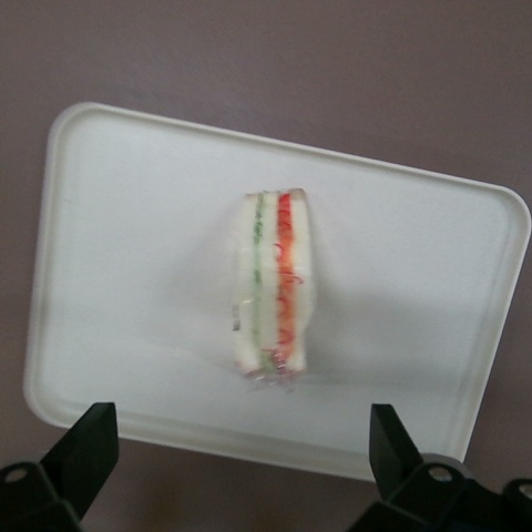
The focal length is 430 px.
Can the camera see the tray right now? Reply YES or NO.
YES
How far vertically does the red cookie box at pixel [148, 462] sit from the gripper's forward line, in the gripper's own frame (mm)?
no red cookie box in view
